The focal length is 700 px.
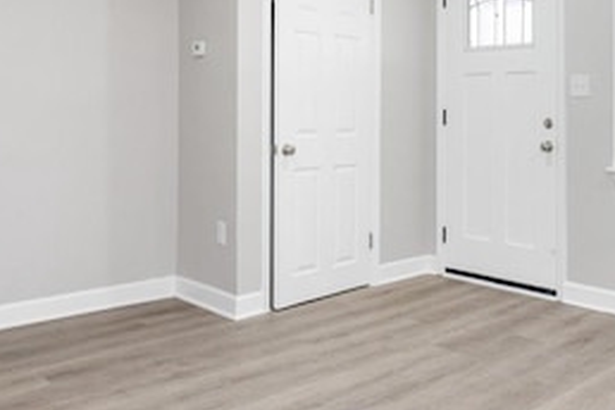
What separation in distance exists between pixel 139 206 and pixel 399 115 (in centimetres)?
172

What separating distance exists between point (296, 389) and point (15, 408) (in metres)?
1.07

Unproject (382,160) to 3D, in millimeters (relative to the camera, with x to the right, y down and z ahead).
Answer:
(519, -302, 4774)

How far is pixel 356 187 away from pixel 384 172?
26 centimetres

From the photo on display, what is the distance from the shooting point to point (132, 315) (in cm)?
449

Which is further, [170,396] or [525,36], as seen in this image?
[525,36]

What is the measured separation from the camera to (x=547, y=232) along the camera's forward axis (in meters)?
4.20

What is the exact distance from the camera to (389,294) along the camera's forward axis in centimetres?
459

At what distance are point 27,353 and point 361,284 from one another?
1845 millimetres

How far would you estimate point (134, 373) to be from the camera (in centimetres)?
356

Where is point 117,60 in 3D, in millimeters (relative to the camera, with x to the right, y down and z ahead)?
(-1085, -889, 4524)

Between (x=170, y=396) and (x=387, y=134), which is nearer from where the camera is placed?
(x=170, y=396)

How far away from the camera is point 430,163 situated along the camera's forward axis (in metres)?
4.97

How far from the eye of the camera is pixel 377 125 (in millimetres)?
4705

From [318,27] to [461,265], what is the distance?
1902 mm

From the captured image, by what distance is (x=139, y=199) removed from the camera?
4702 millimetres

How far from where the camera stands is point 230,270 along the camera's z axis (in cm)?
430

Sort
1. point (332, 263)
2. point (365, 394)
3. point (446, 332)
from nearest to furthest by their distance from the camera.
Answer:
point (365, 394) → point (446, 332) → point (332, 263)

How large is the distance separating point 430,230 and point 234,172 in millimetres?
1578

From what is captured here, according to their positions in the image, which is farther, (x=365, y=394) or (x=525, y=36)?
(x=525, y=36)

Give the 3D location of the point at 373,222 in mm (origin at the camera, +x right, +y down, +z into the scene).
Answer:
(457, 112, 4774)

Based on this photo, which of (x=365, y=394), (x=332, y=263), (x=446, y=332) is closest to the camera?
(x=365, y=394)

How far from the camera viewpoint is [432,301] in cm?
436
